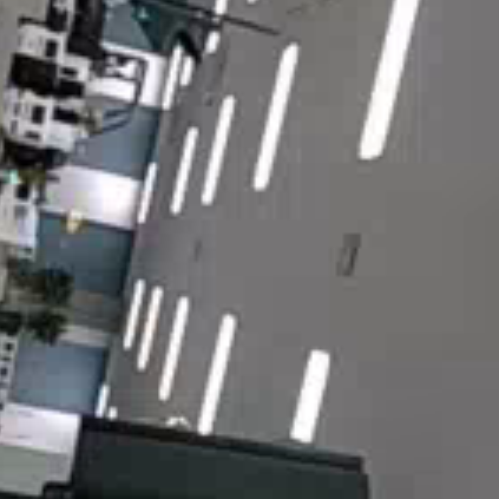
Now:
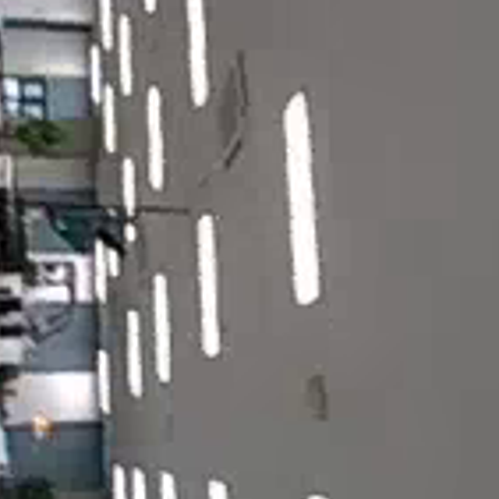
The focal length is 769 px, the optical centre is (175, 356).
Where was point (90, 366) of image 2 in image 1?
[137, 173]
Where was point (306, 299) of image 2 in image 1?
[367, 153]
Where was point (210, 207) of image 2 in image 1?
[300, 35]
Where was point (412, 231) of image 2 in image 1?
[495, 109]
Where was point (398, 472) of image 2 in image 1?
[402, 345]
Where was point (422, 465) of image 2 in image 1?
[427, 344]
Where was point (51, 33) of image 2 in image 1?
out of view
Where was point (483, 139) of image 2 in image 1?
out of view
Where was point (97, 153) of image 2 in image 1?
out of view
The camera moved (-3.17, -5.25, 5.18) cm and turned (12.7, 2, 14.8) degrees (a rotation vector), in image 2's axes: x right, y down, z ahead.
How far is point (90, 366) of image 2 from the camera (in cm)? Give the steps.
Same point in image 1: (137, 173)
Lens distortion: small
Without the rotation = (137, 173) rotated by (-12.7, -2, -14.8) degrees = (89, 363)
Shift in y = 363 − 366 = -3 px, too small to triangulate
Estimated depth ≈ 1325.2 cm
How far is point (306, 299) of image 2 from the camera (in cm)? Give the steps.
Same point in image 1: (367, 153)
Lens distortion: small
Without the rotation = (367, 153) rotated by (-12.7, -2, -14.8) degrees = (298, 290)
Shift in y = 290 − 299 = -9 px, too small to triangulate
Estimated depth ≈ 452.7 cm
